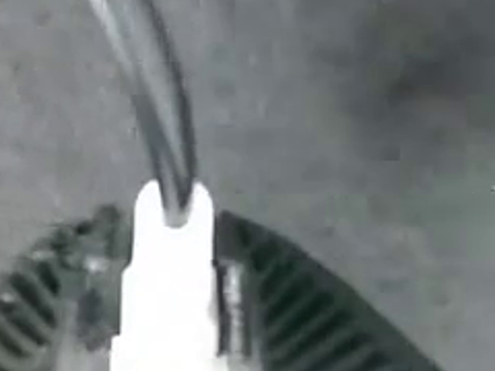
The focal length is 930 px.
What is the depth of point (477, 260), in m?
0.18
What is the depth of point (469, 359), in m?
0.20
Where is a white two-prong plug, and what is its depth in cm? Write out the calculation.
Pixel: (168, 343)
Edges: (120, 325), (217, 325)
Size in the image = 217 - 120 = 97 px
True size ≈ 1.2 cm
Depth = focal length × true size / size in the image = 930 × 1.2 / 97 = 11.5 cm
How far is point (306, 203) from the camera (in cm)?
17.6
